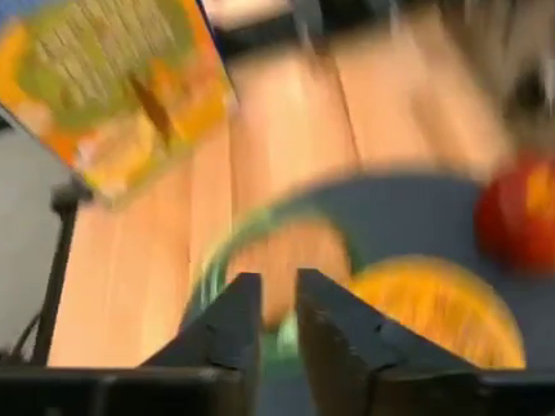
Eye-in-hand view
**Question:** Depth estimate for the point at x=421, y=61, please. (Unit: cm)
**Answer:** 48.4 cm

**Question:** Depth estimate for the point at x=367, y=119, please. (Unit: cm)
**Answer:** 45.8 cm

**Question:** Distance to the point at x=150, y=228 exceeds distance to the point at x=415, y=218 by how much (cm)?
**Answer:** 6.8 cm

**Question:** distance camera the point at x=44, y=204
(Unit: cm)
**Answer:** 177.4 cm

**Question:** how much behind the point at x=430, y=74 is the point at x=3, y=155
(Unit: cm)
**Answer:** 156.8 cm

**Question:** How distant is the point at x=415, y=218 from the point at x=421, y=61 (cm)?
**Answer:** 20.7 cm

**Question:** Work out how far the point at x=430, y=74 is from the point at x=44, y=204. (Unit: cm)
**Answer:** 177.9 cm

